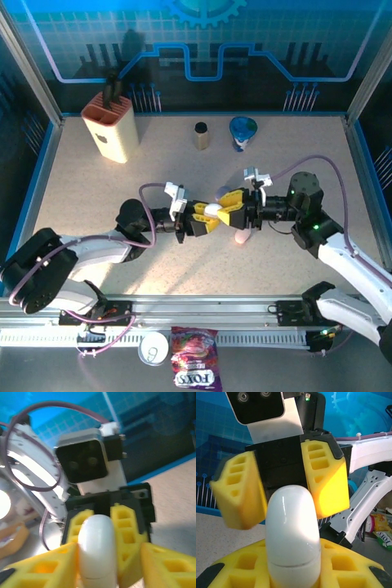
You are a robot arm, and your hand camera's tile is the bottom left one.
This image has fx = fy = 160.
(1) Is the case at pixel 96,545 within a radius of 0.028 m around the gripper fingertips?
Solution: Yes
